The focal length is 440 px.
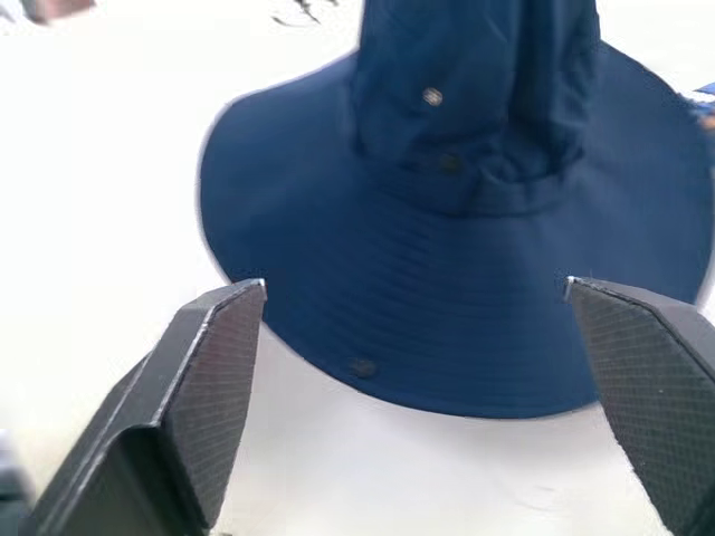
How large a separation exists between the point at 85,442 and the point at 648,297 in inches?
3.60

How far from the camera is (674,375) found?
67 millimetres

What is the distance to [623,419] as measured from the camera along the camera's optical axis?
3.20 inches

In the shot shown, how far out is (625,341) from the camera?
8.1cm

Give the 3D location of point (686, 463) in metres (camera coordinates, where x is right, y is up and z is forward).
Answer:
(0.049, -0.029, 0.065)

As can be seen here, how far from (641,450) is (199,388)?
7.5cm

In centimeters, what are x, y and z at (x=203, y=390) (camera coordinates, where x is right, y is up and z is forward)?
(-2.3, -1.9, 6.7)

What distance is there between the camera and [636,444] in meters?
0.078

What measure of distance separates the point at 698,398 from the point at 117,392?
0.084m

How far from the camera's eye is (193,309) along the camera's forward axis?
7.7 cm

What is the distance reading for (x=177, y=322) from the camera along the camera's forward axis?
74 mm

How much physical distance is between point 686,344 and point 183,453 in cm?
7.5

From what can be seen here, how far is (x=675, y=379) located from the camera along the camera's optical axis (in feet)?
0.219

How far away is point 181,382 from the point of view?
0.061 m

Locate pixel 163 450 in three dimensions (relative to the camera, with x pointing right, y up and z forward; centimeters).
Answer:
(-2.5, -2.4, 5.8)

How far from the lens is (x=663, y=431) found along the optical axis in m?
0.070
